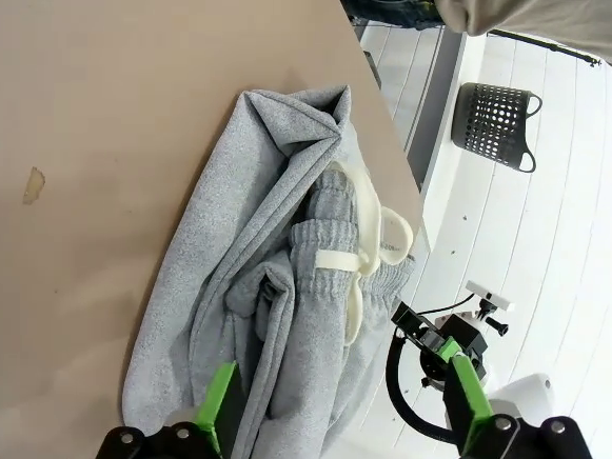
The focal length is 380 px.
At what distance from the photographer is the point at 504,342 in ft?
5.09

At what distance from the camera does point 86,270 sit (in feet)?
0.42

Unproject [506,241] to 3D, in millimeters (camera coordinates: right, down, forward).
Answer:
(925, 52, 1595)

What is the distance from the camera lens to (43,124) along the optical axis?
9.7cm

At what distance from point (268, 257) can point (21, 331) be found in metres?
0.13

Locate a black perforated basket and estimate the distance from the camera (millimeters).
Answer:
(493, 124), 873 millimeters

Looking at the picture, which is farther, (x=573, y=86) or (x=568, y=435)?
(x=573, y=86)

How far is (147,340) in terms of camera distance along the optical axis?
0.545 feet

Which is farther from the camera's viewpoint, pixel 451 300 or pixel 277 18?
pixel 451 300

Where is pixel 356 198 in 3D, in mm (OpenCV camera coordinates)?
(27, -17, 205)

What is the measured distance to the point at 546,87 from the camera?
1.58 metres

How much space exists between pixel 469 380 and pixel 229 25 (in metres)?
0.17

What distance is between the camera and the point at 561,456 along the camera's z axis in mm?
65

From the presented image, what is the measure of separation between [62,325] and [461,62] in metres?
1.01

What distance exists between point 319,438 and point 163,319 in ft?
0.34

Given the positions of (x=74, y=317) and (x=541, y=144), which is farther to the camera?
(x=541, y=144)

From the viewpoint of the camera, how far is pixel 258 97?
0.18 metres

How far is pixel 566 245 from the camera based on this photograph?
4.907ft

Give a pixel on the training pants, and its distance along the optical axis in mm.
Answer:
(265,286), 198 mm
